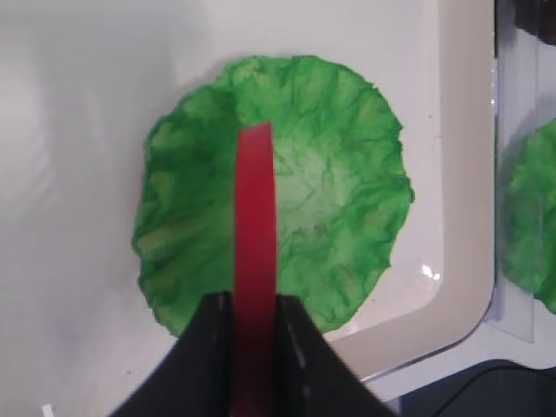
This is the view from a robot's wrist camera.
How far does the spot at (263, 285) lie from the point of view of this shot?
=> About 11cm
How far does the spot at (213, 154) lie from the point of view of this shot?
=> About 20cm
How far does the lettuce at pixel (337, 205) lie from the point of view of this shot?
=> About 22cm
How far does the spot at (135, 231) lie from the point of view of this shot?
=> About 19cm
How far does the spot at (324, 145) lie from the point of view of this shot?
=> About 22cm
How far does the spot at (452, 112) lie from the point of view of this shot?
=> About 26cm
